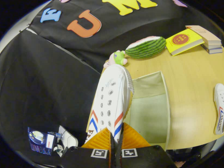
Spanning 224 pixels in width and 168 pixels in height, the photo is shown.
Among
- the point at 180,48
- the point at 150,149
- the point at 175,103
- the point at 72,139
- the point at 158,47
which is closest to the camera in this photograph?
the point at 150,149

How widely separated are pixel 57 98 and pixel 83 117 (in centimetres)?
44.0

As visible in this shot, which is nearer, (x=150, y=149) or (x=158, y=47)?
(x=150, y=149)

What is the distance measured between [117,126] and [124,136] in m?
0.020

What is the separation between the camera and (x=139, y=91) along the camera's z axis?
0.385 meters

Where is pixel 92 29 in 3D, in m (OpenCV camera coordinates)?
(-0.203, -0.625, 0.709)

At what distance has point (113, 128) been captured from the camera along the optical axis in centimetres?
10.8

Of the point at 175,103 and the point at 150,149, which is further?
the point at 175,103

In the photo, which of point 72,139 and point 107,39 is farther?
point 107,39

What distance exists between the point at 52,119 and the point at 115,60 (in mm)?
1027

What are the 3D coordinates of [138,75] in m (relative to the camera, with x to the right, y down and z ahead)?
(0.171, -0.068, 0.568)

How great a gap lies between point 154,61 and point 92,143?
60.0cm

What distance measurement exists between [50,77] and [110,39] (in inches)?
30.99

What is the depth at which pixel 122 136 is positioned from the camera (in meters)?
0.092

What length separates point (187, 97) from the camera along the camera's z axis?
0.287m

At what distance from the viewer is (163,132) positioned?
0.272 m

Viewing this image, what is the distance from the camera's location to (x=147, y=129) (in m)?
0.331

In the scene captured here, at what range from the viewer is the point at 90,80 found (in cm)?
114.1

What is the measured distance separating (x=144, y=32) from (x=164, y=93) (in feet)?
2.108

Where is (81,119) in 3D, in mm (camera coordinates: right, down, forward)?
(-414, 522, 1040)

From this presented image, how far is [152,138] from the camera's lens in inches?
11.29

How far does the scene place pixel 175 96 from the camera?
0.332m

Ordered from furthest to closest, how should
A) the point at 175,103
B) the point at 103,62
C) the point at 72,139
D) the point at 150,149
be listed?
the point at 103,62, the point at 72,139, the point at 175,103, the point at 150,149
